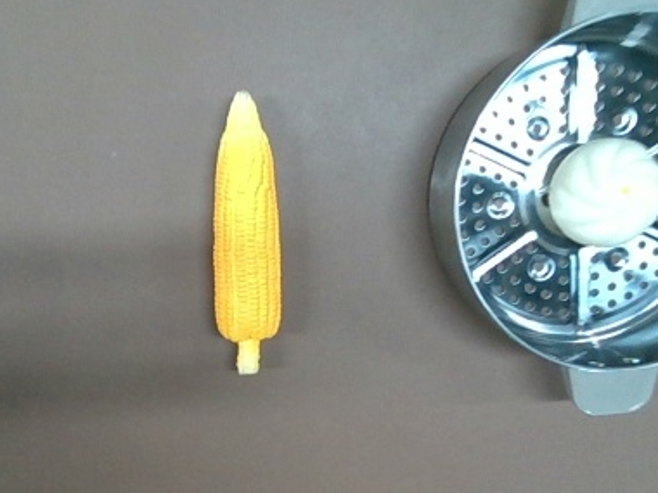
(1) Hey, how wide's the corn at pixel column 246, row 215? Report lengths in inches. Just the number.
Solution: 1.9
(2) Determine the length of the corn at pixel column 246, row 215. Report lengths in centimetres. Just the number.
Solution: 21.0
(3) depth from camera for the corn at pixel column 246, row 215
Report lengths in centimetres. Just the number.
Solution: 48.5
